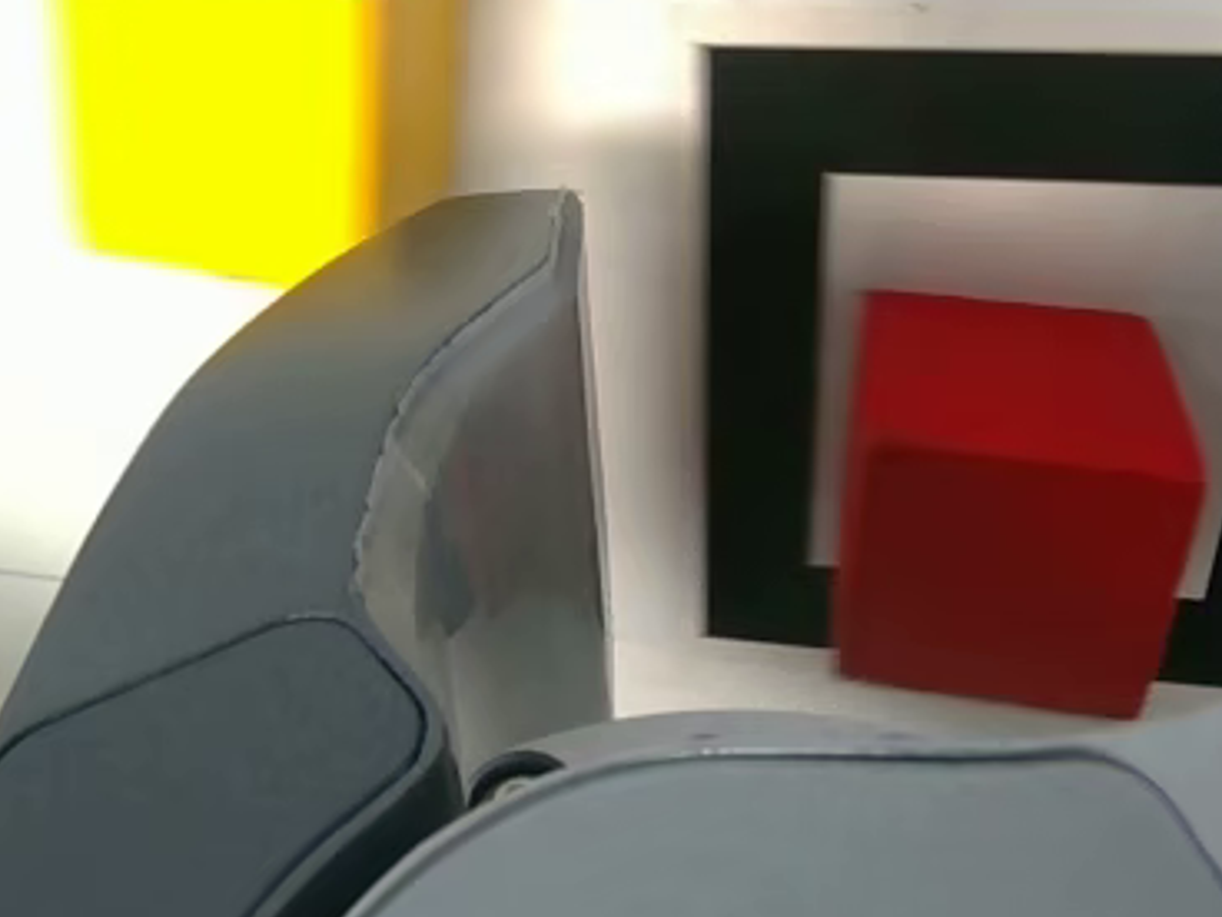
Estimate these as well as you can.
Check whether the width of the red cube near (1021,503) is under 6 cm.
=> Yes.
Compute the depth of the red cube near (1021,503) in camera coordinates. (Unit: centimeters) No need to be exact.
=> 16 cm.
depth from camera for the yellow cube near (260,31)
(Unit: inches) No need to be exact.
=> 6 in.
